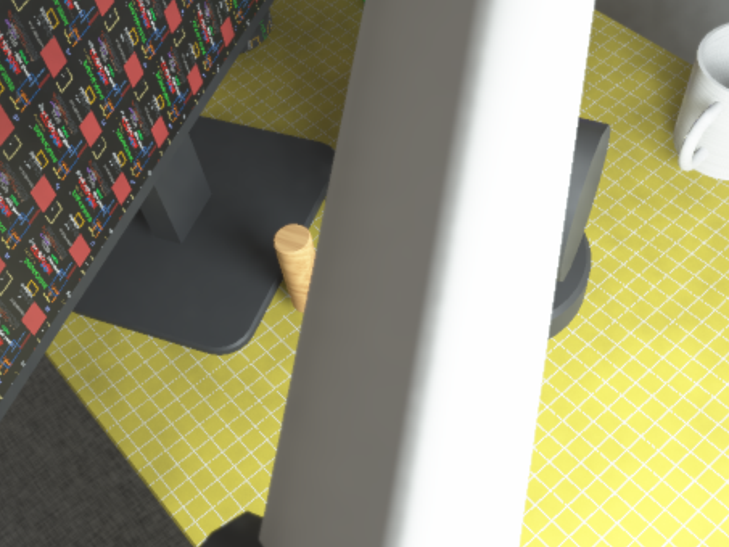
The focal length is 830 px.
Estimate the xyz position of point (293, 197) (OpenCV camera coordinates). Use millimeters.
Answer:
(-59, -62, 694)

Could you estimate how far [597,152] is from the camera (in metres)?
0.506

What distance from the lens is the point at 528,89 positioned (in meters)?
0.254

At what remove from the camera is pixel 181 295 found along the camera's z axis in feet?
2.121

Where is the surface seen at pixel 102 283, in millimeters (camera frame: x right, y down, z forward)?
(-208, 9, 661)

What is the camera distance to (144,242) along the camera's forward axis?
682 millimetres

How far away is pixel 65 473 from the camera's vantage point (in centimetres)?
125.5

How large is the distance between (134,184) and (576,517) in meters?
0.371

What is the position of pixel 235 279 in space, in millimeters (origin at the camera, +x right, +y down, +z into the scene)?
(-101, 5, 650)

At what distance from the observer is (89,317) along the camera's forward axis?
65.2 cm

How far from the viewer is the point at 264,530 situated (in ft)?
0.778

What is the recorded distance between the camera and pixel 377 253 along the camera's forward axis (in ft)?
0.786

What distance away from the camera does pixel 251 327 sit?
2.045 ft
